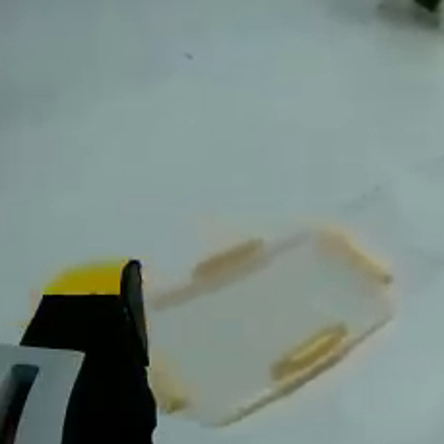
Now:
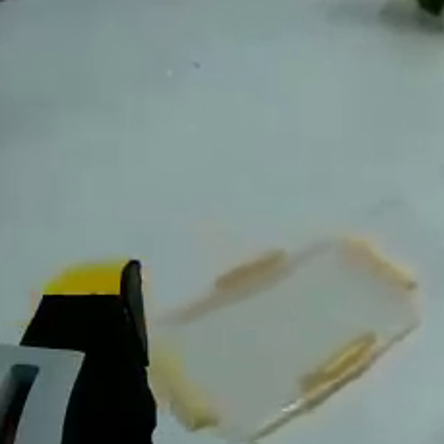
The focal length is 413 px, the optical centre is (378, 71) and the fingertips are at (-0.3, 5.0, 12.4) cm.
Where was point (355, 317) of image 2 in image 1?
[329, 307]
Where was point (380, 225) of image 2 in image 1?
[363, 219]
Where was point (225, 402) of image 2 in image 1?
[197, 386]
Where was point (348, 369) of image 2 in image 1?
[318, 359]
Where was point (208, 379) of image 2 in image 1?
[182, 364]
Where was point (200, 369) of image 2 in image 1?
[174, 354]
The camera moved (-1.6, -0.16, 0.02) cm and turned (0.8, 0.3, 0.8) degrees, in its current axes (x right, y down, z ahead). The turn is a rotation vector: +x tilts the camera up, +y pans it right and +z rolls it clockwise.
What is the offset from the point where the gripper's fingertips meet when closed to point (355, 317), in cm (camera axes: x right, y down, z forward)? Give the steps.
Match in image 1: (329, 307)
Lens distortion: too large to triangulate
Depth by eye ≈ 26.4 cm
Right of the camera ≈ -1.6 cm
Down from the camera ≈ 18.0 cm
Offset = (right, down, depth) − fingertips = (-1.6, 18.0, 26.4) − (-0.3, 5.0, 12.4) = (-1.3, 13.0, 14.0) cm
If I closed now, would that point be between the fingertips? no
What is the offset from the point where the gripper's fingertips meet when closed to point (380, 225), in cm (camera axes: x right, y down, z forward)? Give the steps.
Match in image 1: (363, 219)
Lens distortion: too large to triangulate
Depth by eye ≈ 35.7 cm
Right of the camera ≈ 0.3 cm
Down from the camera ≈ 14.0 cm
Offset = (right, down, depth) − fingertips = (0.3, 14.0, 35.7) − (-0.3, 5.0, 12.4) = (0.6, 9.0, 23.3) cm
If I closed now, would that point be between the fingertips? no
